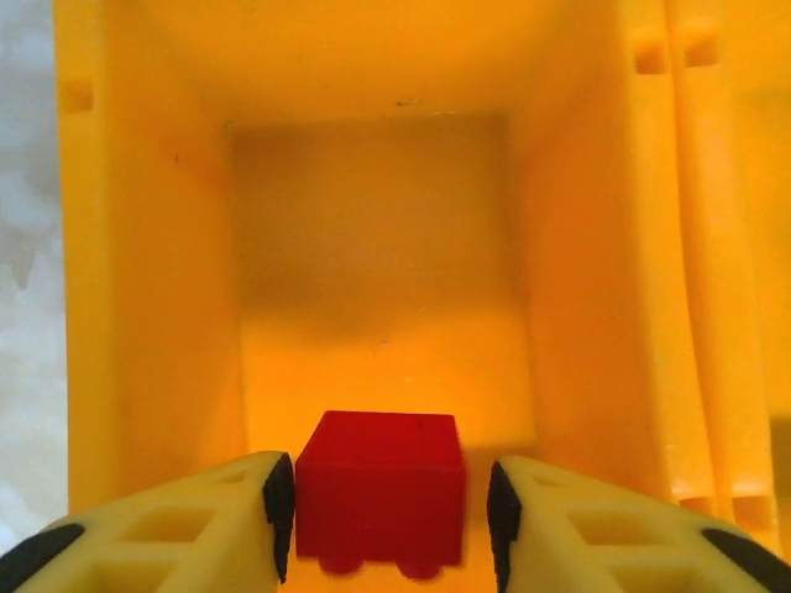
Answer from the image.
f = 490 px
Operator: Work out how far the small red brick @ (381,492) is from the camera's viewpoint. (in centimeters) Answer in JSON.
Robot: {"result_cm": 8.7}
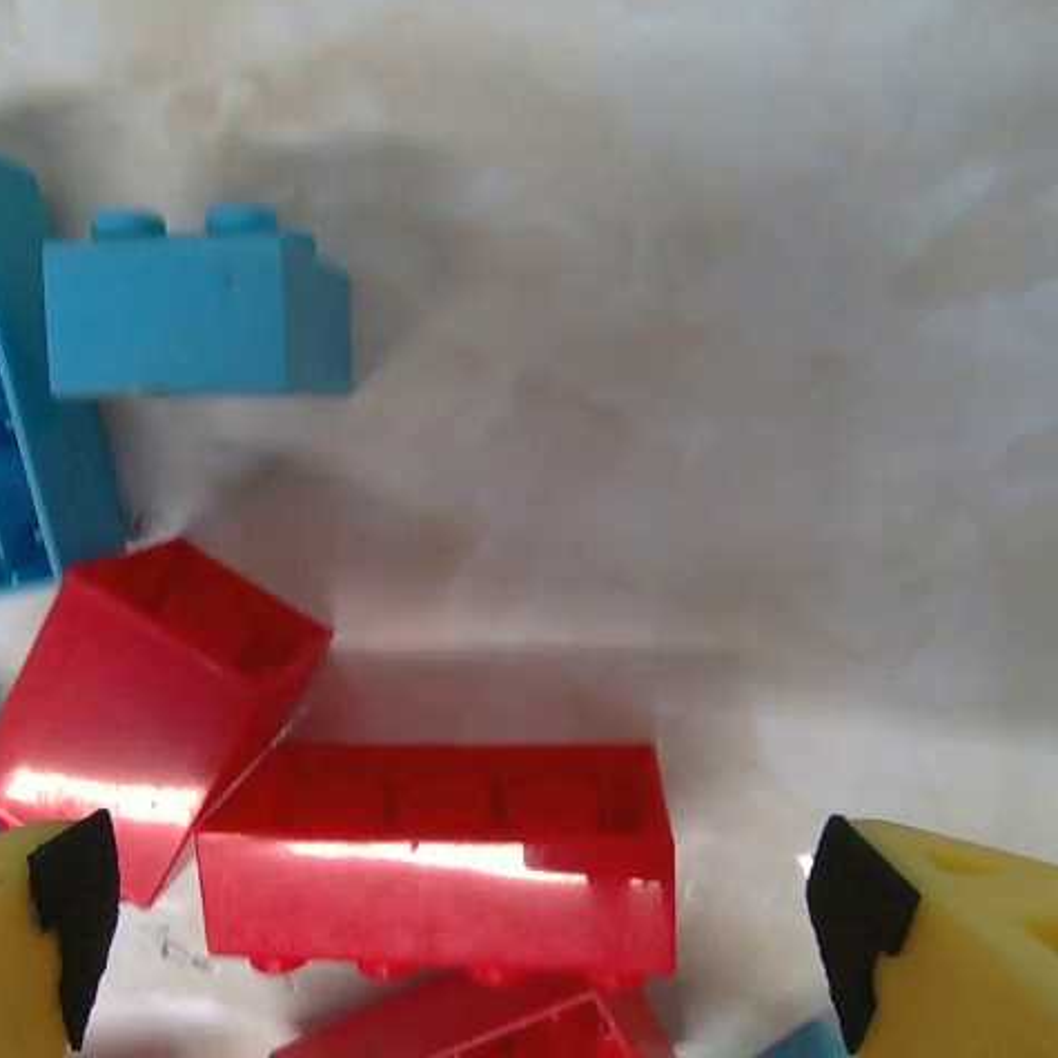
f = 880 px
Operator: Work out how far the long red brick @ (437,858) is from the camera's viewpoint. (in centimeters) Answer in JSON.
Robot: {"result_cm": 11.7}
